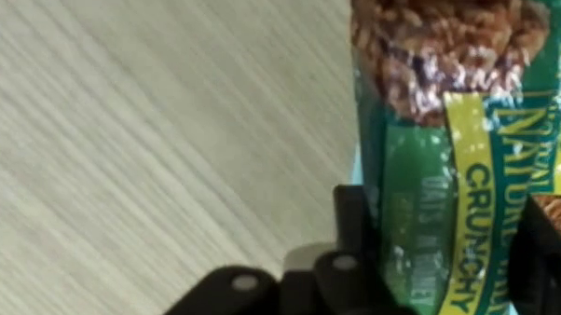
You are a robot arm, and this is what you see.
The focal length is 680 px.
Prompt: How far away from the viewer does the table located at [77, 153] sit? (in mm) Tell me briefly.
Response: The table located at [77, 153] is at a depth of 225 mm.

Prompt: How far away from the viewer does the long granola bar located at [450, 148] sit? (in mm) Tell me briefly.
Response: The long granola bar located at [450, 148] is at a depth of 134 mm.

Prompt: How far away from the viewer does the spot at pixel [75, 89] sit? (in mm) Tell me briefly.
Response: The spot at pixel [75, 89] is at a depth of 216 mm.

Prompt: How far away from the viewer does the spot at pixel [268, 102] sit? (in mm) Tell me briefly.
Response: The spot at pixel [268, 102] is at a depth of 219 mm.

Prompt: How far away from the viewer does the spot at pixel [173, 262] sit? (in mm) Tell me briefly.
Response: The spot at pixel [173, 262] is at a depth of 245 mm.

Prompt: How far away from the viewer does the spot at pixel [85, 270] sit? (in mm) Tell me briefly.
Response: The spot at pixel [85, 270] is at a depth of 245 mm.

